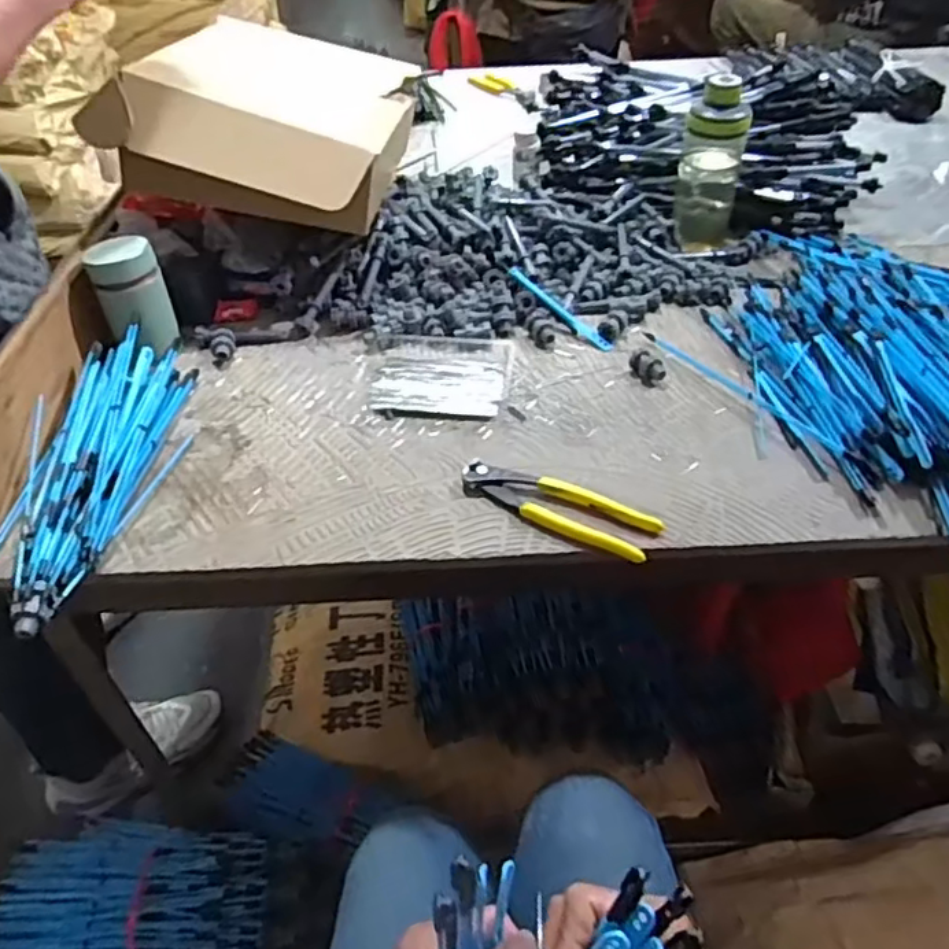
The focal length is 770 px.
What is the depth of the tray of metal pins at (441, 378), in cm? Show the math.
Edges: (372, 374), (509, 380)
Real size across the view ≈ 13.7 cm
Size in pixels = √((509 − 372)² + (380 − 374)²) = 137 px
Distance from the camera = focal length × real size ÷ size in pixels = 770 × 13.7 ÷ 137 = 77.0 cm
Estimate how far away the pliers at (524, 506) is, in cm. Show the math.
Edges: (461, 475), (645, 552)
Real size across the view ≈ 16.3 cm
Size in pixels = √((645 − 461)² + (552 − 475)²) = 199 px
Distance from the camera = focal length × real size ÷ size in pixels = 770 × 16.3 ÷ 199 = 63.1 cm
